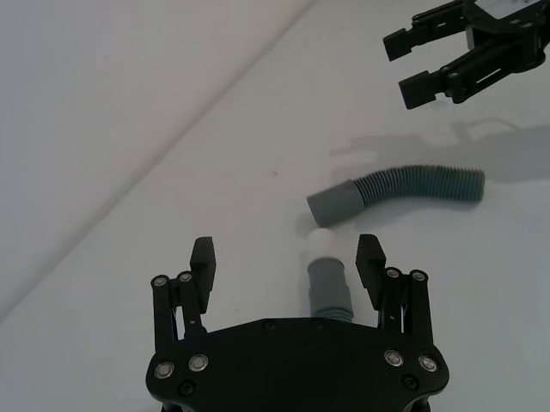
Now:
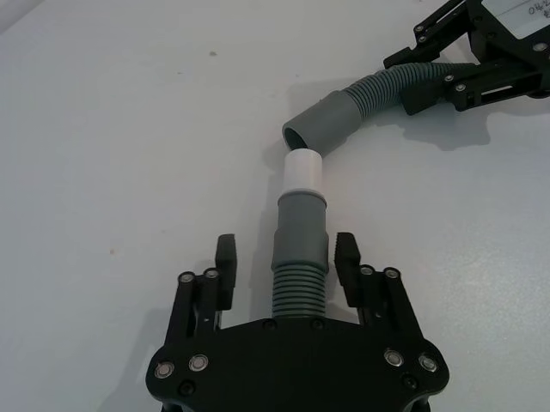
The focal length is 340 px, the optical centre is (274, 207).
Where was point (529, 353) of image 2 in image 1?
out of view
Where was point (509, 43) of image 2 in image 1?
moved
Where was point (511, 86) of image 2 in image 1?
moved
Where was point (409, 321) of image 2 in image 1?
on the gripper
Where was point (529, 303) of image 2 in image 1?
out of view
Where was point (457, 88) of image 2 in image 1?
moved
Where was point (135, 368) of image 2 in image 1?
out of view
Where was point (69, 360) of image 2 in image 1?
out of view
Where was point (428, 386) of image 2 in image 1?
on the gripper
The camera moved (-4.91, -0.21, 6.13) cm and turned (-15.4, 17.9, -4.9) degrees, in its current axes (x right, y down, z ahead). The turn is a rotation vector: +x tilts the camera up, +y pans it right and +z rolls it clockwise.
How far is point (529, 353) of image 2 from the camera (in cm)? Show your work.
Match in image 1: out of view, so can't triangulate
Depth by eye ≈ 15.4 cm
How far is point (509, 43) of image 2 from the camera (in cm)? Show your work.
Match in image 1: it moved, so can't triangulate
Depth by eye ≈ 16.6 cm
